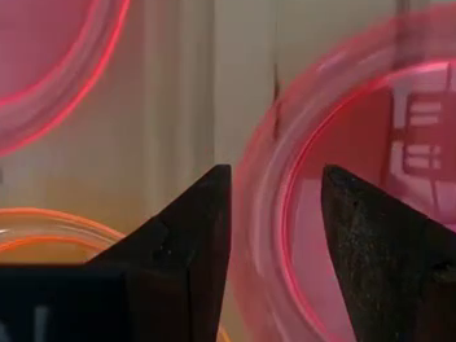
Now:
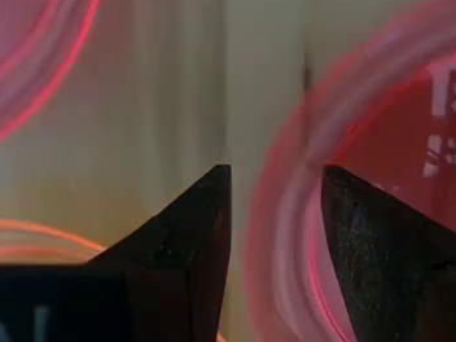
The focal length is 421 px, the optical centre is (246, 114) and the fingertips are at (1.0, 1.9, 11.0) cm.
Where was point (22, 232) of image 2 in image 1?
[47, 219]
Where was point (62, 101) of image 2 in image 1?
[83, 114]
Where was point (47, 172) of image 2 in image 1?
[68, 170]
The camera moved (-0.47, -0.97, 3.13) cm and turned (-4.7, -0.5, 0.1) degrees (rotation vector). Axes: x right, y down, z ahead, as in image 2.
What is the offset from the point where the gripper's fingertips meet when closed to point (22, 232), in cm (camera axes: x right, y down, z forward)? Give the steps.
Same point in image 1: (47, 219)
Lens distortion: small
Without the rotation = (47, 219) rotated by (4.7, 0.5, -0.1) degrees = (55, 183)
Disparity in y = 183 − 232 = -49 px
Pixels from centre = 183 − 114 = 69 px
Depth = (focal length × move down − pixels from centre × move ahead) / disparity = (421 × (-0.97) − 69 × 3.13) / (-49) = (-408.37 − 215.97) / (-49) = -624.34 / (-49) = 12.7 cm
Right of the camera = (x − centre x) × depth / focal length = (22 − 246) × 12.7 / 421 = -6.8 cm
Down from the camera = (y − centre y) × depth / focal length = (232 − 114) × 12.7 / 421 = 3.6 cm
From the fingertips = (right, down, depth) − fingertips = (-6.8, 3.6, 12.7) − (1.0, 1.9, 11.0) = (-7.8, 1.7, 1.7) cm
Would closing now pinch that exact spot? no
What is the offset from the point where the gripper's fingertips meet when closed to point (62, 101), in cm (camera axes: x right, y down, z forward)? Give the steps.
Same point in image 1: (83, 114)
Lens distortion: small
Without the rotation = (83, 114) rotated by (4.7, 0.5, -0.1) degrees = (87, 80)
Disparity in x = 87 − 62 = 25 px
Pixels from centre = 87 − 246 = -159 px
Depth = (focal length × move right − pixels from centre × move ahead) / disparity = (421 × (-0.47) − (-159) × 3.13) / 25 = (-197.87 − (-497.67)) / 25 = 299.8 / 25 = 12.0 cm
Right of the camera = (x − centre x) × depth / focal length = (62 − 246) × 12.0 / 421 = -5.2 cm
Down from the camera = (y − centre y) × depth / focal length = (101 − 114) × 12.0 / 421 = -0.4 cm
From the fingertips = (right, down, depth) − fingertips = (-5.2, -0.4, 12.0) − (1.0, 1.9, 11.0) = (-6.2, -2.3, 1.0) cm
Would closing now pinch that exact spot? no
